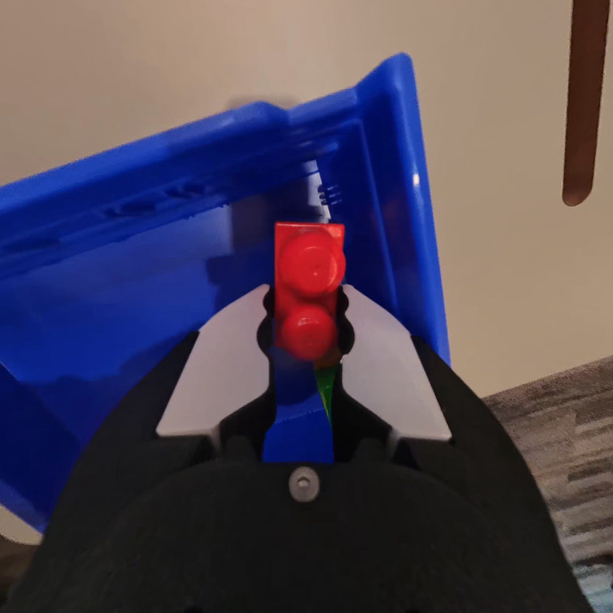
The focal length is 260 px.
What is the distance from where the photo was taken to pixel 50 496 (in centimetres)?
19.7

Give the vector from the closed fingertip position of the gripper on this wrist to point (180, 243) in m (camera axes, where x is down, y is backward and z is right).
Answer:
(-0.032, -0.023, -0.082)

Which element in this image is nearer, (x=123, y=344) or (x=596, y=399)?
(x=123, y=344)

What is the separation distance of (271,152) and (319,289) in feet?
0.171

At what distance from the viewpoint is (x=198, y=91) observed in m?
0.138

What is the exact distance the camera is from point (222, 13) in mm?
127

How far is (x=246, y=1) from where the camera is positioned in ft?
0.413

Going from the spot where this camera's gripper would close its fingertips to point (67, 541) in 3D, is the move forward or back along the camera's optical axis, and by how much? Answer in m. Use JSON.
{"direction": "back", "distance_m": 0.099}

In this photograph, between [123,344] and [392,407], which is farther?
[123,344]

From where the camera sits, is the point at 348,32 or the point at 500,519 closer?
the point at 500,519

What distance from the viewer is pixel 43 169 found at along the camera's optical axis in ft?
0.480

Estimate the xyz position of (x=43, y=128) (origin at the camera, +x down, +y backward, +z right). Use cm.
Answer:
(-9.7, -13.9, -14.3)

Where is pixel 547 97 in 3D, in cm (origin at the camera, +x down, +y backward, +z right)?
(-12.3, -15.2, 14.2)

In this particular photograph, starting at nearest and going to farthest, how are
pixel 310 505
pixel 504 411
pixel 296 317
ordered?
1. pixel 310 505
2. pixel 296 317
3. pixel 504 411

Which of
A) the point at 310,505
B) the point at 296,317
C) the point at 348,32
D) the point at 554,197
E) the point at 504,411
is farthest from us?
the point at 504,411

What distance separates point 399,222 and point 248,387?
2.72 inches

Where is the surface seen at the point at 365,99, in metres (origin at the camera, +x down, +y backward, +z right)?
(-0.055, -0.068, 0.016)

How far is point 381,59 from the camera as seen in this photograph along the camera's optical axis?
5.46 inches

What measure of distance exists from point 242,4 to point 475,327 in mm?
253

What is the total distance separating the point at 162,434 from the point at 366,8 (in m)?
0.204

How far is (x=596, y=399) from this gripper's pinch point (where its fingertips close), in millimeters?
1953

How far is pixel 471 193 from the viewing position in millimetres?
170

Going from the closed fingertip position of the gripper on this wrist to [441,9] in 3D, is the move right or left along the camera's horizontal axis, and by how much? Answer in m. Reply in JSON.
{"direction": "right", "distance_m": 0.069}

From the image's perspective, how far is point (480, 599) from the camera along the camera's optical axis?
37mm

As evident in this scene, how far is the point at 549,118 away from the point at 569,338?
0.177 metres

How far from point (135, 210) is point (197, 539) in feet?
0.371

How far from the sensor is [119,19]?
0.125m
